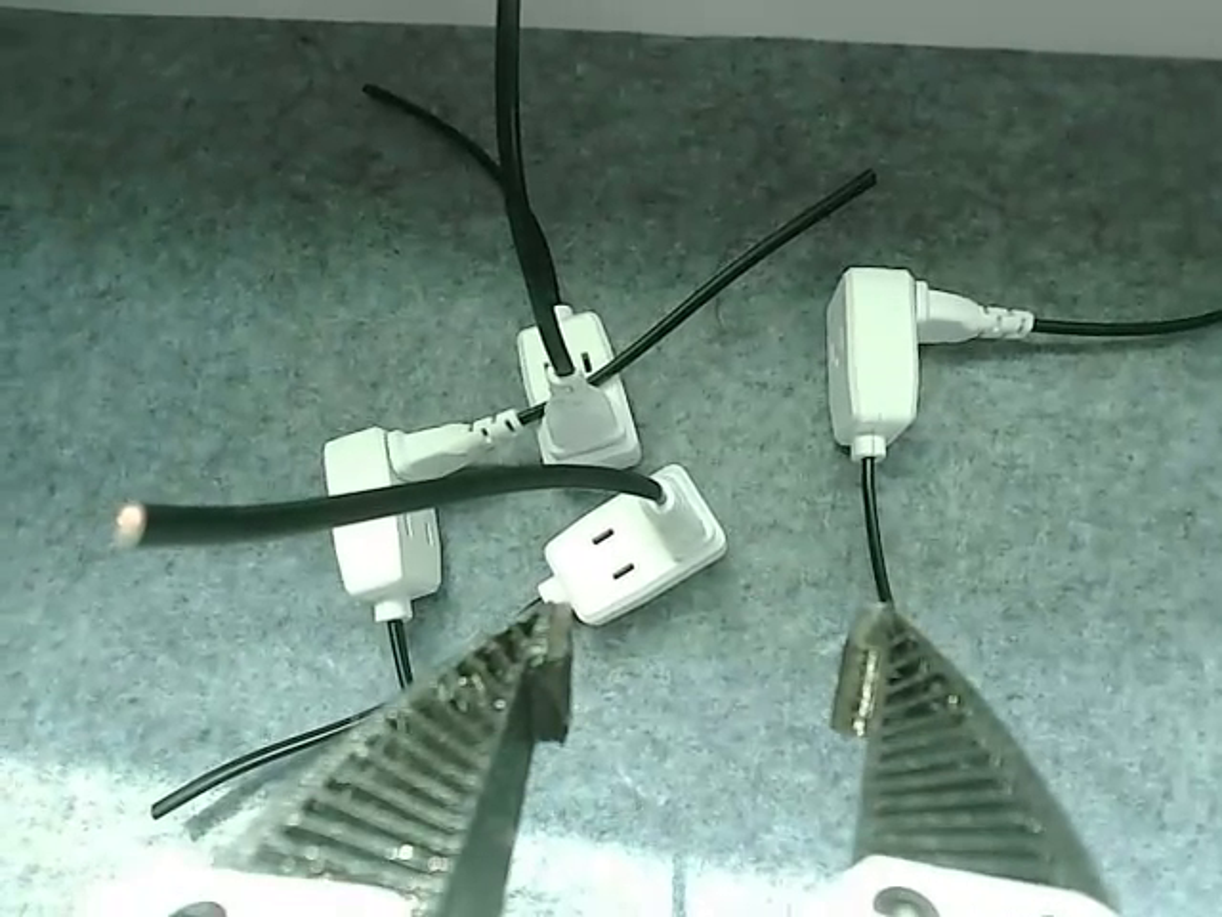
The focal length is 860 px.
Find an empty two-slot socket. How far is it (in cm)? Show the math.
Position in the image: (631, 545)
Edge pixels: (598, 506), (653, 598)
Span in pixels = sqrt((653 - 598)^2 + (598 - 506)^2) = 107 px
Physical span ≈ 3.1 cm
Depth = focal length * physical span / span in pixels = 860 * 3.1 / 107 = 24.9 cm
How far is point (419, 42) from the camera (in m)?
0.322
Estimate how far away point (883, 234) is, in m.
0.286
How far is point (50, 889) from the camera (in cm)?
25.6
